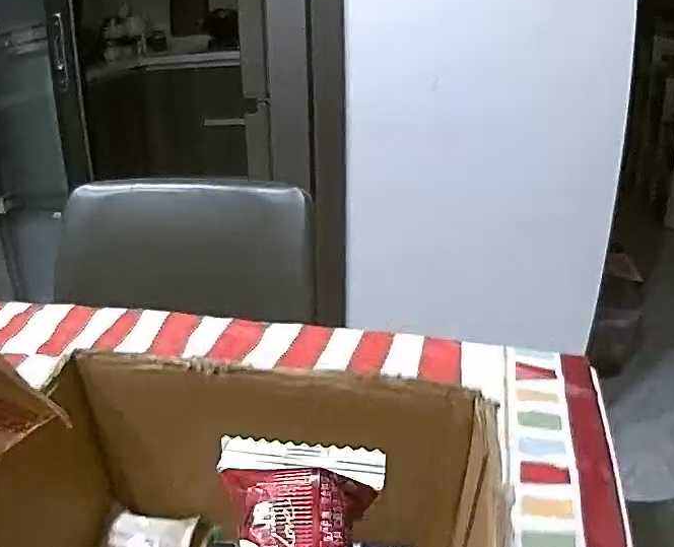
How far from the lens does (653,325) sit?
2182mm

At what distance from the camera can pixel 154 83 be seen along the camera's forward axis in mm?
3431

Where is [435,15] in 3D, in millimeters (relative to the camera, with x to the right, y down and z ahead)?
(204, -534, 1199)

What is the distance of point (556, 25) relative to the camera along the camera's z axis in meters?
1.151

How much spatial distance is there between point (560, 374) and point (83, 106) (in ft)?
4.740

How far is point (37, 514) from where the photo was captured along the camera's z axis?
28.6 centimetres

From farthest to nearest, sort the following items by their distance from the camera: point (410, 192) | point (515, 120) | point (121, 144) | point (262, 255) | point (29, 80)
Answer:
point (121, 144), point (29, 80), point (410, 192), point (515, 120), point (262, 255)

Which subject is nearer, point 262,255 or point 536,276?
point 262,255

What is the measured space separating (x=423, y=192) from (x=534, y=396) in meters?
0.866

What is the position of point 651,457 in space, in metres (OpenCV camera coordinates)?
(0.872, 0.465, 1.513)

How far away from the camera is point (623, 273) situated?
1971 millimetres

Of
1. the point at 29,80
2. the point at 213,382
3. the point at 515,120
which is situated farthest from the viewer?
the point at 29,80

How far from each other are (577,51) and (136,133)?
2940 mm

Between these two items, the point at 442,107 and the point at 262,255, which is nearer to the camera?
the point at 262,255

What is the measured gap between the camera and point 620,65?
115.3 cm

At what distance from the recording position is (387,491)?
33.6 cm

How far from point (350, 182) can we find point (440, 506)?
1.111m

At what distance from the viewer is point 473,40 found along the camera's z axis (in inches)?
47.34

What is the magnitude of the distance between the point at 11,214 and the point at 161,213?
4.106ft

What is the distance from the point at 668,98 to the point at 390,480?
138.24 inches

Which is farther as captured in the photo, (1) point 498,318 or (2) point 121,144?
(2) point 121,144

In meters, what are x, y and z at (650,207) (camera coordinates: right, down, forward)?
(1.790, -0.444, 3.287)

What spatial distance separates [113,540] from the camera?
342 millimetres
